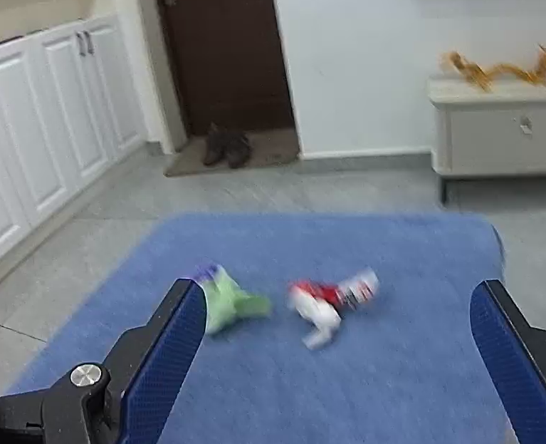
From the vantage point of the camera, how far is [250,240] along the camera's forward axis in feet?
2.329

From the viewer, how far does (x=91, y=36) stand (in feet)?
6.938

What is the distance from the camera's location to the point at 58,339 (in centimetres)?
58.0

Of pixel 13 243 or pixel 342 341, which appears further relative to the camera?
pixel 13 243

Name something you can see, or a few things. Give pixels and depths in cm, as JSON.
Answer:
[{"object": "red-and-white wrapper", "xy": [332, 301], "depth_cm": 51.1}, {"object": "green paper", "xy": [235, 302], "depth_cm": 53.1}]

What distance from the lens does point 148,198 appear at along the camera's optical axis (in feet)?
7.039

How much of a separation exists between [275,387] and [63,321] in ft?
4.007

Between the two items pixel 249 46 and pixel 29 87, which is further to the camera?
pixel 249 46

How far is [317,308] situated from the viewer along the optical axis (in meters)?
0.500

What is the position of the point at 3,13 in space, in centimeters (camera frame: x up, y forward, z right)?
(100.4, 177.1, -145.5)

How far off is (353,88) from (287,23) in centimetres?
39.0

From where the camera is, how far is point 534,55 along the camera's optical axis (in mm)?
1378

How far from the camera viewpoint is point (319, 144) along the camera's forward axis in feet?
6.325

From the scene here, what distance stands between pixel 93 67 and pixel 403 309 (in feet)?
7.318

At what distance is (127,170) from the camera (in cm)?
251.4

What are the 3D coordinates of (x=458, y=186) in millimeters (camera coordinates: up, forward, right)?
(132, 1619, 731)

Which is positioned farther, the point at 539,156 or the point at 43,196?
the point at 43,196

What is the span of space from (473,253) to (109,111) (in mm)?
2259
